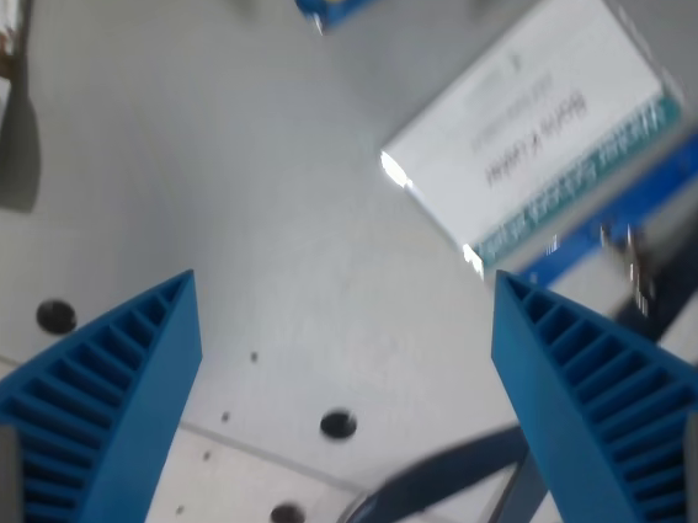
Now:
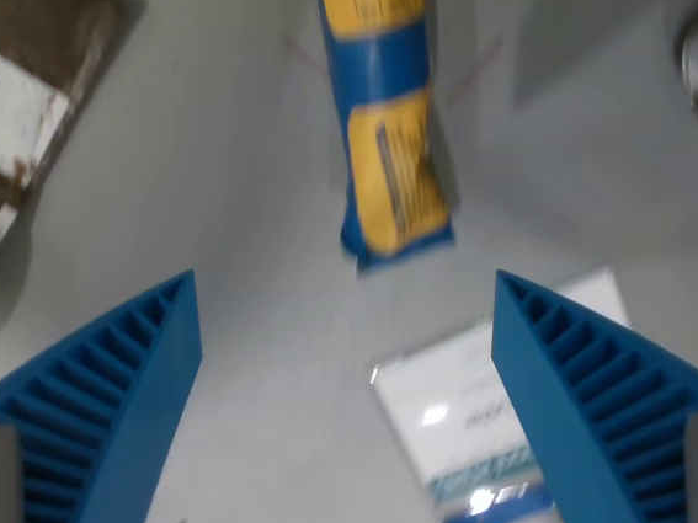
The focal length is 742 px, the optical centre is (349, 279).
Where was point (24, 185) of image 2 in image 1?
[9, 53]
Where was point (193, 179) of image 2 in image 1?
[152, 0]
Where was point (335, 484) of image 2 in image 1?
[382, 278]
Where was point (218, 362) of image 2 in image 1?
[235, 183]
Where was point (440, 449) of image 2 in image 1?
[470, 214]
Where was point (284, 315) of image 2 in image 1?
[280, 117]
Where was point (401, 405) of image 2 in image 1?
[419, 178]
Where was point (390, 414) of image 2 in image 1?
[411, 190]
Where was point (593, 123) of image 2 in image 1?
out of view
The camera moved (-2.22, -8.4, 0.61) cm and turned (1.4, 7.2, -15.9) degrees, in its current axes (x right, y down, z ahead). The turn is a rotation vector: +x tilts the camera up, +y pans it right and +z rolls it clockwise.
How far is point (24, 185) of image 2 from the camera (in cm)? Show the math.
Same point in image 1: (9, 53)
Lens distortion: small
Corrected for the turn = (9, 53) rotated by (-1.4, -7.2, 15.9) degrees = (-27, -43)
Disparity in y = -43 - 185 = -228 px
Pixels from centre = -43 - 279 = -322 px
Depth = (focal length * move down - pixels from centre * move ahead) / disparity = (742 * (-8.4) - (-322) * 0.61) / (-228) = (-6232.8 - (-196.42)) / (-228) = -6036.38 / (-228) = 26.5 cm
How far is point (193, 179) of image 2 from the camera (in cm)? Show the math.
Same point in image 1: (152, 0)
Lens distortion: small
Corrected for the turn = (152, 0) rotated by (-1.4, -7.2, 15.9) degrees = (137, -46)
Disparity in y = -46 - 179 = -225 px
Pixels from centre = -46 - 279 = -325 px
Depth = (focal length * move down - pixels from centre * move ahead) / disparity = (742 * (-8.4) - (-325) * 0.61) / (-225) = (-6232.8 - (-198.25)) / (-225) = -6034.55 / (-225) = 26.8 cm
